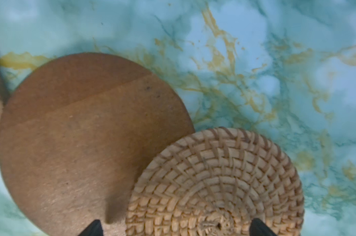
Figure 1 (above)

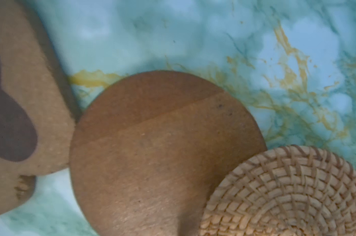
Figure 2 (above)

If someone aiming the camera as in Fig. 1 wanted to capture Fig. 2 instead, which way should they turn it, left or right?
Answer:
left
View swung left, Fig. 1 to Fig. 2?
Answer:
yes
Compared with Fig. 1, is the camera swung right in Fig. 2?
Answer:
no
